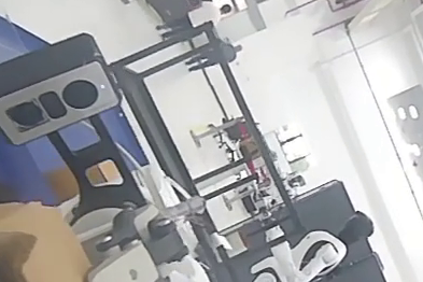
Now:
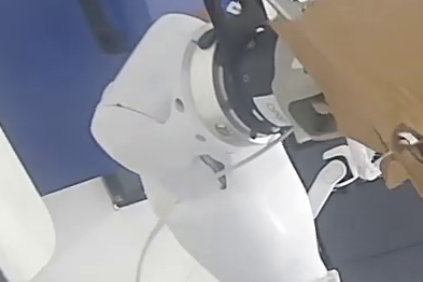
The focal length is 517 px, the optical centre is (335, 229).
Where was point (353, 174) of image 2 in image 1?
out of view
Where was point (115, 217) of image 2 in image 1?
out of view
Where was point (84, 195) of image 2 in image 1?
out of view
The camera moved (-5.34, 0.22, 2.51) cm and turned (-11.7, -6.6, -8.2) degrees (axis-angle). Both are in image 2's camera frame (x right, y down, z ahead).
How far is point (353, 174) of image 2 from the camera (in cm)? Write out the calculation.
In image 1: out of view, so can't triangulate
Depth ≈ 342.2 cm
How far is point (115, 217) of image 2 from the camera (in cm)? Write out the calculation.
In image 1: out of view, so can't triangulate
Depth ≈ 197.7 cm
